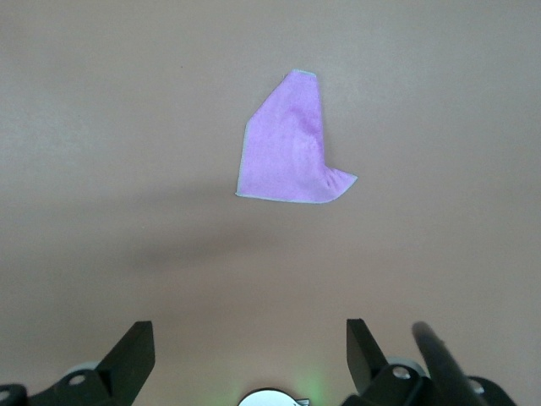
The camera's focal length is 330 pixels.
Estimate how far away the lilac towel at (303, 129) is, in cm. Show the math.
True size ≈ 23.3 cm
Opposite edges: (294, 202), (311, 73)
Size in pixels = √((311 - 294)² + (202 - 73)²) = 130 px
Depth = focal length · true size / size in pixels = 330 · 23.3 / 130 = 59.1 cm
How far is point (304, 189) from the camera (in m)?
0.61
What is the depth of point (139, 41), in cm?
56.1
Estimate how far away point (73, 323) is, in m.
0.68
